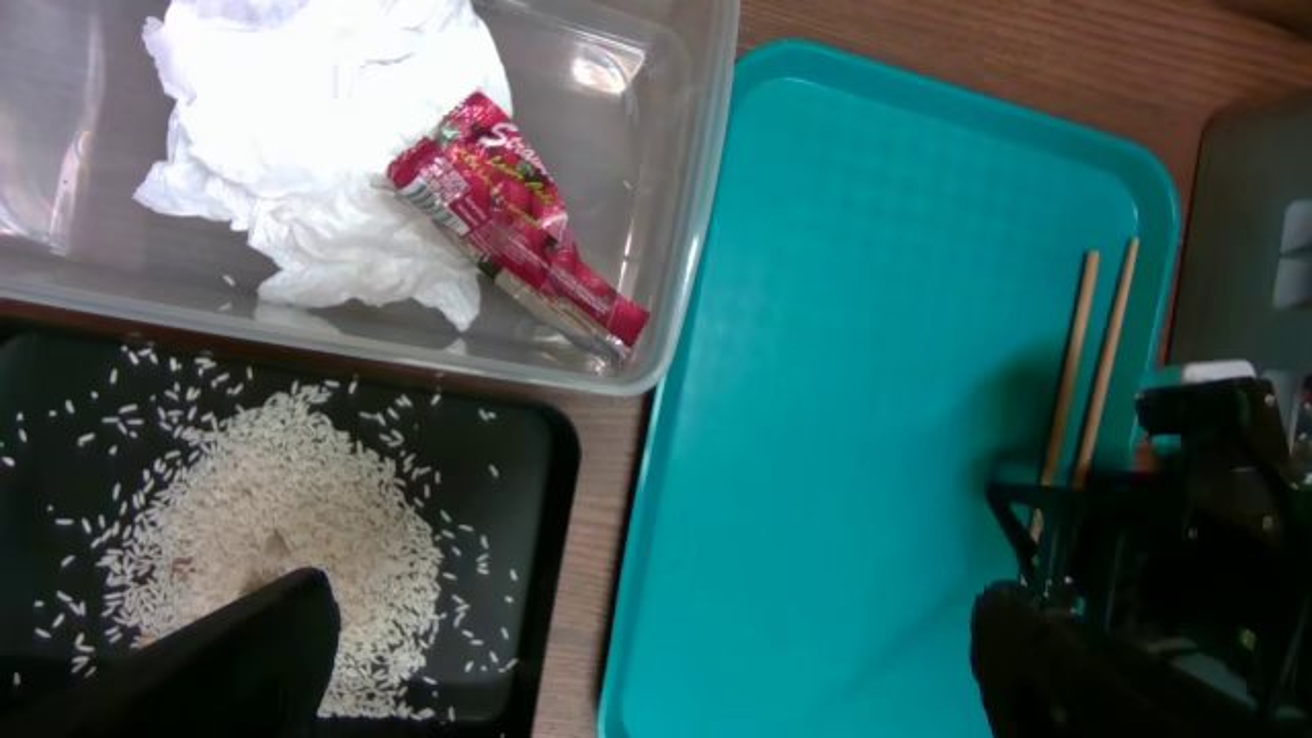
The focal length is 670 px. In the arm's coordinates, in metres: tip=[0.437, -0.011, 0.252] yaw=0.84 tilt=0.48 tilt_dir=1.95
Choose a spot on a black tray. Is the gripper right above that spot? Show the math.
Black tray: pixel (56, 361)
Spot straight below the gripper: (542, 419)
Error right in the image: about -0.217 m
Error up in the image: about 0.028 m
Image right, in the arm's axes = (cos(yaw), sin(yaw)) = (cos(0.84), sin(0.84)) = (0.667, 0.745)
Image up, in the arm's axes = (-sin(yaw), cos(yaw)) = (-0.745, 0.667)
Move = error right * image right + error up * image up = -0.217 * (0.667, 0.745) + 0.028 * (-0.745, 0.667) = (-0.166, -0.143) m
Target = tip + move = (0.437, -0.011) + (-0.166, -0.143) = (0.271, -0.154) m
Length of the move = sqrt((-0.166)^2 + (-0.143)^2) = 0.219 m
Lined up (within 0.02 m)? 0.219 >= 0.02, so no
